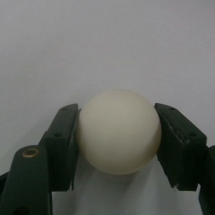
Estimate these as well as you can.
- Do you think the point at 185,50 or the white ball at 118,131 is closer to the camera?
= white ball at 118,131
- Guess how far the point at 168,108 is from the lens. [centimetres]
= 9.4
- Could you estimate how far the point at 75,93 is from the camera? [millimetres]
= 128
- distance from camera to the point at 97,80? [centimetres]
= 13.7
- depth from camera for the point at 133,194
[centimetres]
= 10.4
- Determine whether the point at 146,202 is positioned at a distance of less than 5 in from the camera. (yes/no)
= Yes
